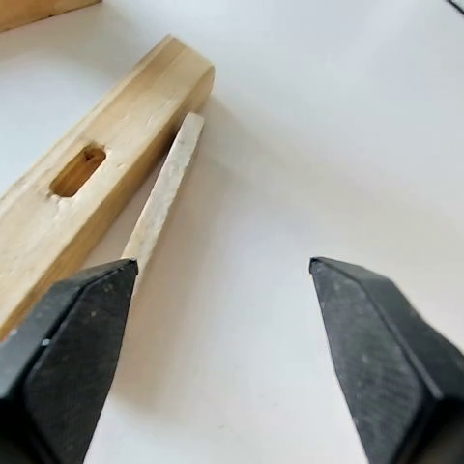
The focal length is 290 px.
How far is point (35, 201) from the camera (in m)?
0.11
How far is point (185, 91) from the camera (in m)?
0.15
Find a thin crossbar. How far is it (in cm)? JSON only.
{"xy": [160, 198], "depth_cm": 13.0}
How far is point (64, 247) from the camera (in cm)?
10.3
